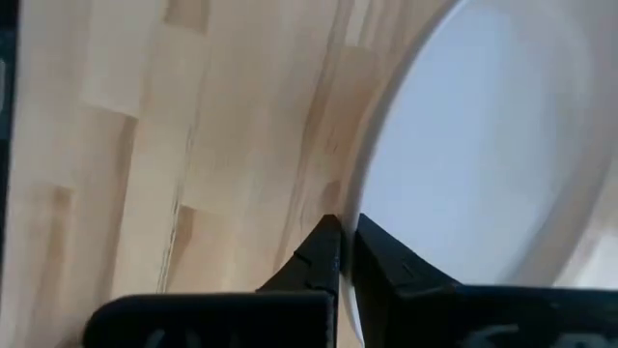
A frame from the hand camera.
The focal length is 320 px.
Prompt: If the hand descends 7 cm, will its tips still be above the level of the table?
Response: yes

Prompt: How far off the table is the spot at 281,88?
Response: The spot at 281,88 is 0.0 cm above the table.

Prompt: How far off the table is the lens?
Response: The lens's height over the table is 22.8 cm.

